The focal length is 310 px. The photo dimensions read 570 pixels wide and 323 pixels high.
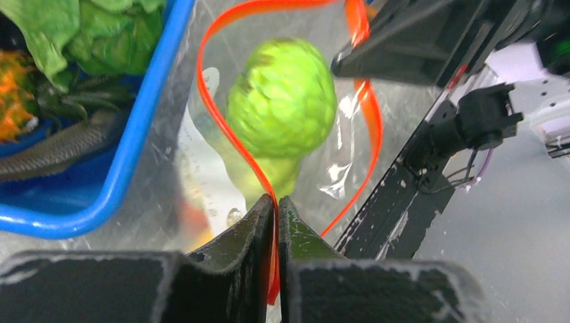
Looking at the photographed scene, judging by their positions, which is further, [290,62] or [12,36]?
[12,36]

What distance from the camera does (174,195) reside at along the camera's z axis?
15.25 inches

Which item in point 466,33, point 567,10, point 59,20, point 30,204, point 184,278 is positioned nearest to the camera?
point 184,278

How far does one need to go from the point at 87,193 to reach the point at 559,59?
0.484m

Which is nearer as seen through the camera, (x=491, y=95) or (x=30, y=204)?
(x=30, y=204)

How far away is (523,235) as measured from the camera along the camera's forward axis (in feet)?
1.930

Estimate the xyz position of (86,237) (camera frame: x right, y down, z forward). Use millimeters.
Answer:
(-220, 84, 342)

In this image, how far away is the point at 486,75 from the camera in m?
0.697

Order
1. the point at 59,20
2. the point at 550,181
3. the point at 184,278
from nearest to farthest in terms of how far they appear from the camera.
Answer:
1. the point at 184,278
2. the point at 59,20
3. the point at 550,181

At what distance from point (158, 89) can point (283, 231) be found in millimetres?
244

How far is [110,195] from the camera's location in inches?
9.82

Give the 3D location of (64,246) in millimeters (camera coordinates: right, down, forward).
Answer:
(-238, 92, 333)

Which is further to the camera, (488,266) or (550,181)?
(550,181)

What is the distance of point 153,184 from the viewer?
382 mm

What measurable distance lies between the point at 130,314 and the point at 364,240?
18.22 inches

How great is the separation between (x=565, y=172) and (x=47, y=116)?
97.7 cm

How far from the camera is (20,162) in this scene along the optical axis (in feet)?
0.979

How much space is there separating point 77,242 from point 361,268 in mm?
391

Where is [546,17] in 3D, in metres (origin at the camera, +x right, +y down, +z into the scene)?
(0.196, -0.108, 0.228)

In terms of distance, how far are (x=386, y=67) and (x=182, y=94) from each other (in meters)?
0.303

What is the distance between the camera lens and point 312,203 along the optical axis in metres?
0.451

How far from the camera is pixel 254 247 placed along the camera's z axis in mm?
88

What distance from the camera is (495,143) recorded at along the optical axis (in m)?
0.448
